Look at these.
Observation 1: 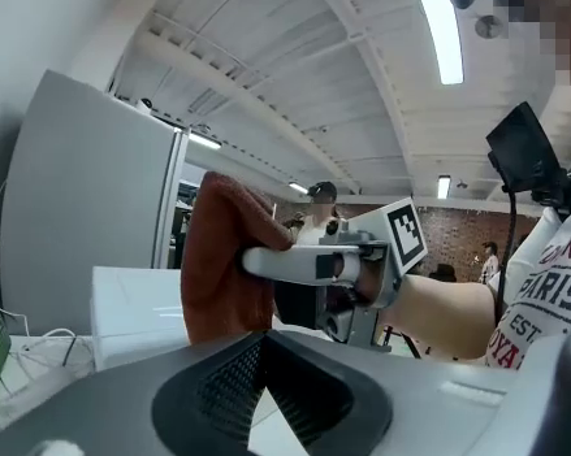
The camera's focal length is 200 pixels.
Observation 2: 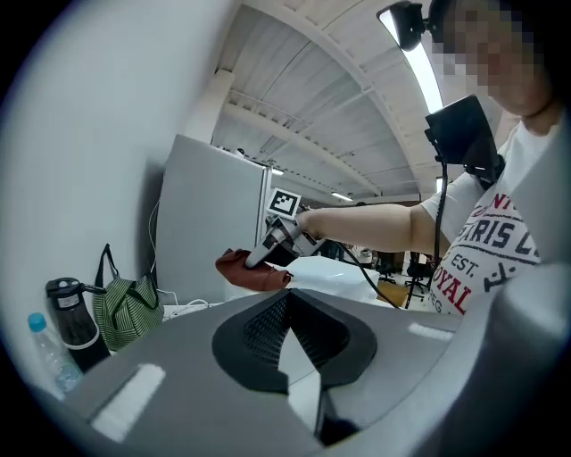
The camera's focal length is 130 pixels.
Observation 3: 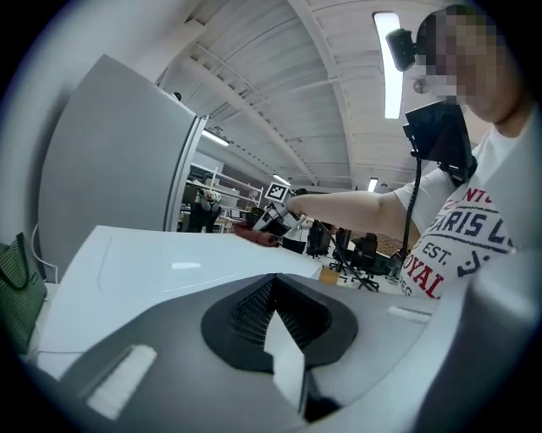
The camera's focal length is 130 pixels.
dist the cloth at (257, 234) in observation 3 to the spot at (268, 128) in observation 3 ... 270.8 centimetres
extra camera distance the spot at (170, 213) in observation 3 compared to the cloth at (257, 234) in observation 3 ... 7.4 centimetres
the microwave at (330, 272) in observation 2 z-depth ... 40.1 centimetres
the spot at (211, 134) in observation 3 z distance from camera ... 228.5 centimetres
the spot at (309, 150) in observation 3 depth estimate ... 303.2 centimetres
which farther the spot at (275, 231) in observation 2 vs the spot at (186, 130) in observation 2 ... the spot at (186, 130) in observation 2
